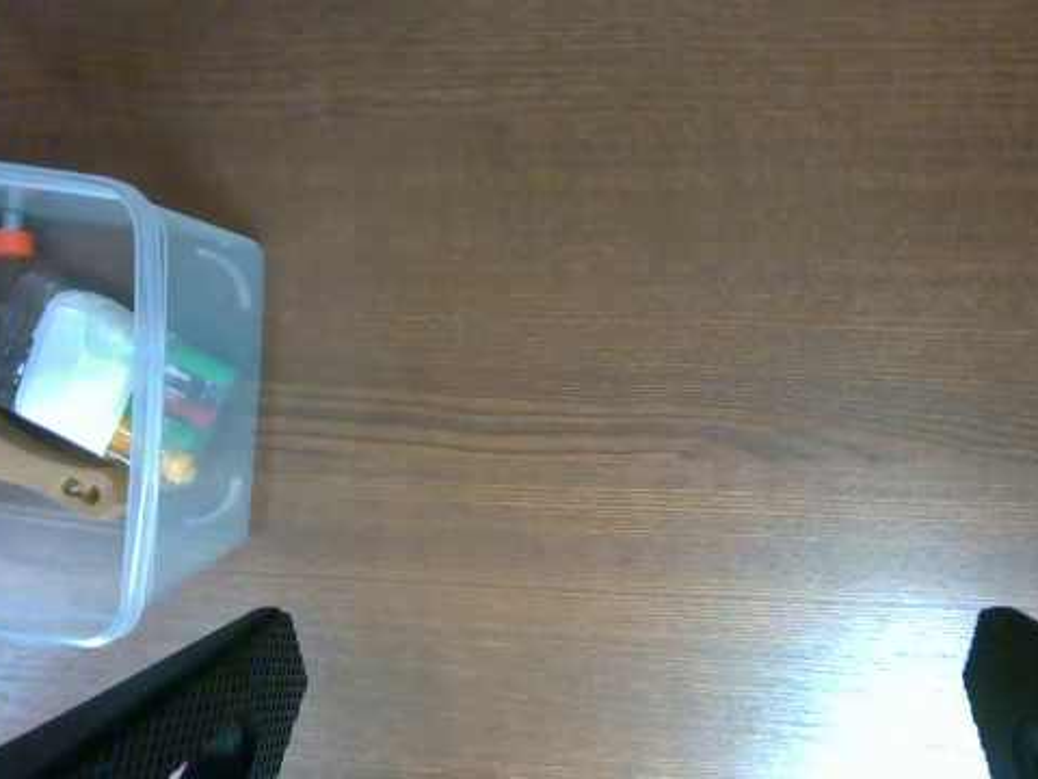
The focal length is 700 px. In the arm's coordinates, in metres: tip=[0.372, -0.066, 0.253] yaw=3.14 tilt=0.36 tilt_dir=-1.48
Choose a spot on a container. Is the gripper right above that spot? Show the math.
Container: at (57, 572)
Going straight down, the gripper lands at: (646, 421)
Gap right in the image ≈ -0.324 m
Gap up in the image ≈ -0.086 m
Image right, in the arm's axes = (cos(yaw), sin(yaw)) = (cos(3.14), sin(3.14)) = (-1.000, 0.002)
Image up, in the arm's axes = (-sin(yaw), cos(yaw)) = (-0.002, -1.000)
Move = gap right × image right + gap up × image up = -0.324 × (-1.000, 0.002) + (-0.086) × (-0.002, -1.000) = (0.324, 0.085) m
Goal = tip + move = (0.372, -0.066) + (0.324, 0.085) = (0.696, 0.019) m
Length of the move = √(0.324² + 0.085²) = 0.335 m
Lined up (within 0.02 m)? 0.335 ≥ 0.02, so no
